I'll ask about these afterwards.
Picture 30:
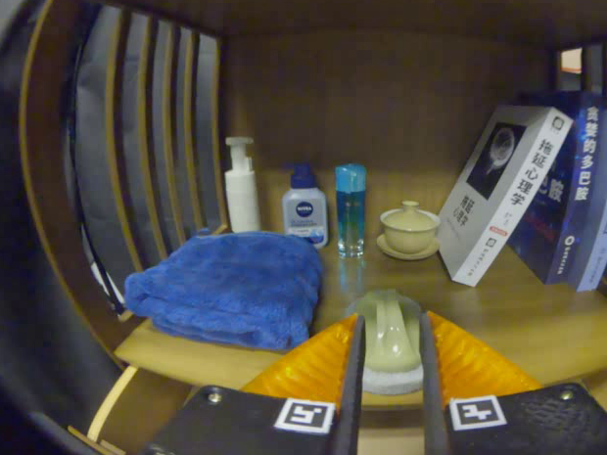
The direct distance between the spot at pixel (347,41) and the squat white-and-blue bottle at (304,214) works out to 299 millimeters.
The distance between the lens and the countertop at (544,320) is 252 millimeters.
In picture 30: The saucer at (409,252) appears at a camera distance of 408 millimeters.
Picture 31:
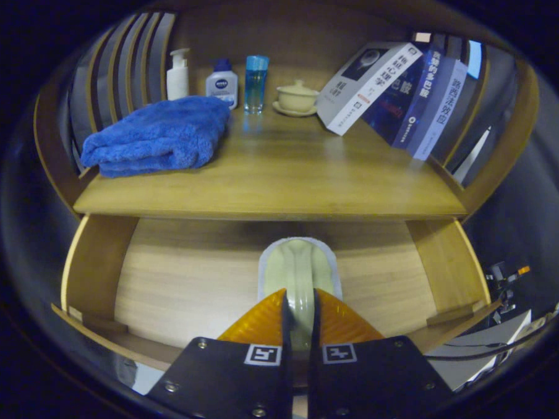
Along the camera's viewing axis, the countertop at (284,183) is 207 millimeters out.
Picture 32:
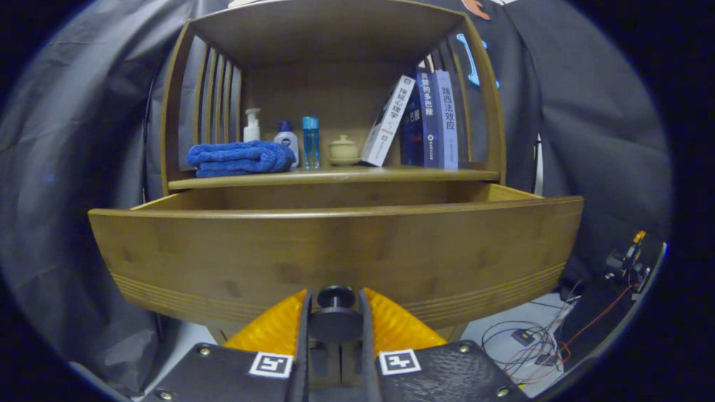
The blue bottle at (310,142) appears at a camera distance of 550 millimeters.
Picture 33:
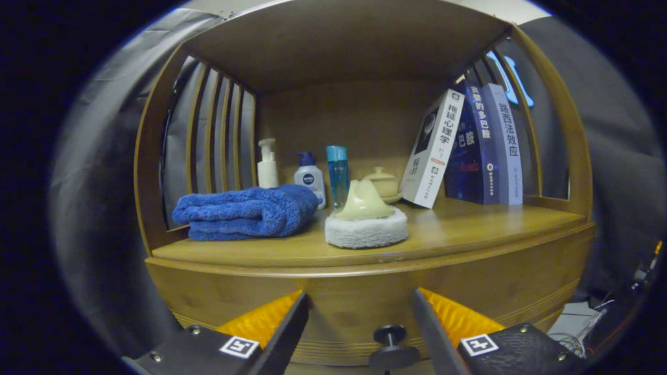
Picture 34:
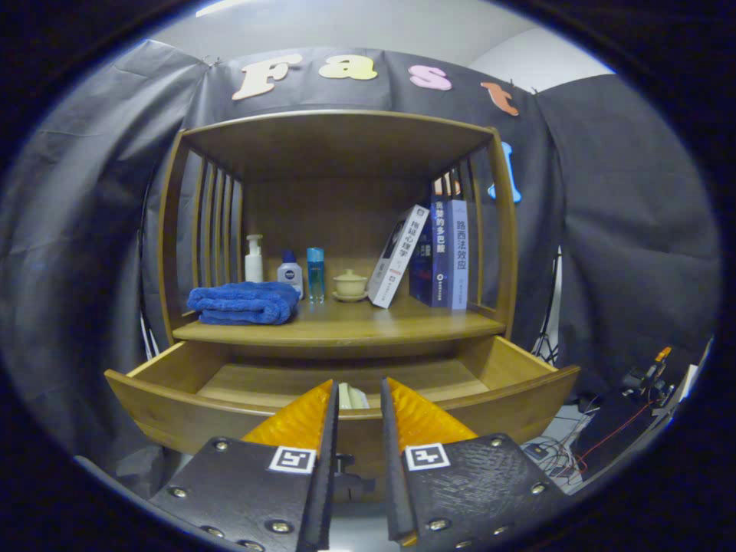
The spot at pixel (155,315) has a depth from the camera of 573 millimeters.
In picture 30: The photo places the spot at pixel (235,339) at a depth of 268 millimeters.
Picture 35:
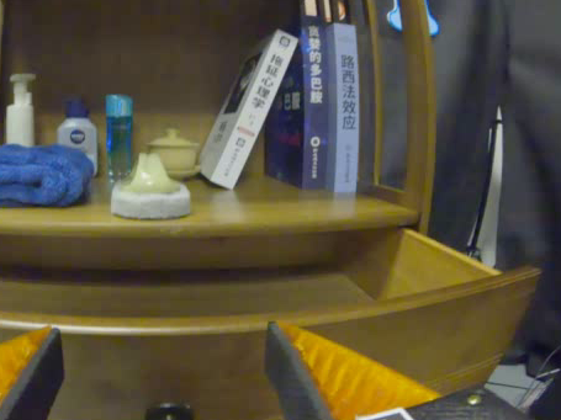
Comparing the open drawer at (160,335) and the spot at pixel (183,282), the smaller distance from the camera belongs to the open drawer at (160,335).
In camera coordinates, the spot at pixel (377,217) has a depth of 401 millimeters.
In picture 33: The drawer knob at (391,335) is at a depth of 120 millimeters.
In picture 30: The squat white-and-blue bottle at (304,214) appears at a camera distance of 449 millimeters.
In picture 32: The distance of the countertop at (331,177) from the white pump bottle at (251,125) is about 383 millimeters.
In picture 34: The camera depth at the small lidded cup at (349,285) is 567 millimeters.
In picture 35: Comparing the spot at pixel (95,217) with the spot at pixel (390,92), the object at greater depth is the spot at pixel (390,92).
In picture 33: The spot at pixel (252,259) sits 159 millimeters from the camera.
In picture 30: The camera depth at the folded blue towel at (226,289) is 277 millimeters.
